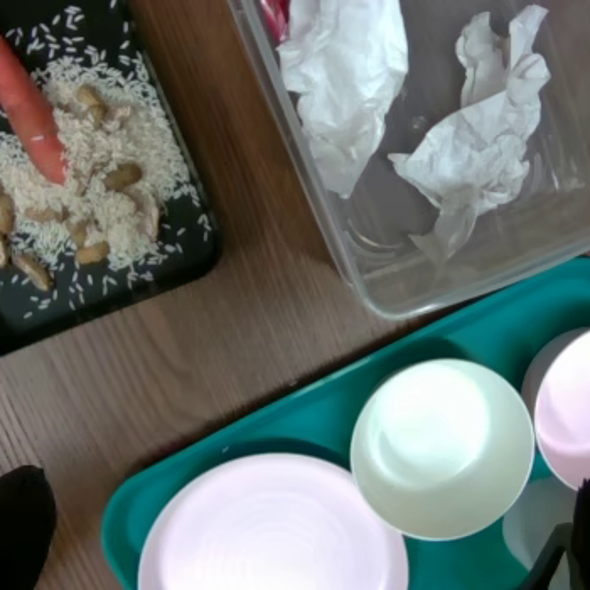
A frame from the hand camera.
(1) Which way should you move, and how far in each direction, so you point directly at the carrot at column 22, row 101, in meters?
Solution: left 0.172 m / up 0.039 m
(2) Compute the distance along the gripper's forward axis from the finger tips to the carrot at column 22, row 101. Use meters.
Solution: 0.269 m
